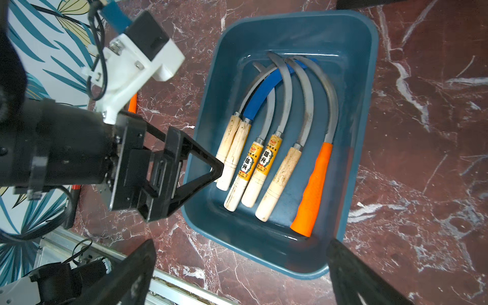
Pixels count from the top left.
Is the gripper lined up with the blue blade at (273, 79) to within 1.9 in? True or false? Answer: false
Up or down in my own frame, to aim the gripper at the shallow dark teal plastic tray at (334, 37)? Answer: up
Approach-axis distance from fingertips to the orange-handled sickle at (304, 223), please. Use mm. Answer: 134 mm
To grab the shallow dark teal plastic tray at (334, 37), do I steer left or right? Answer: right
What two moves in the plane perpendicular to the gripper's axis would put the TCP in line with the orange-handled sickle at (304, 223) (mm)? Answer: right by 101 mm, down by 131 mm
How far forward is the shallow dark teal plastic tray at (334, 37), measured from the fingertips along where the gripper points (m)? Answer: 0.271 m
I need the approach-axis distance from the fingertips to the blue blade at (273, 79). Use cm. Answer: 29.1 cm
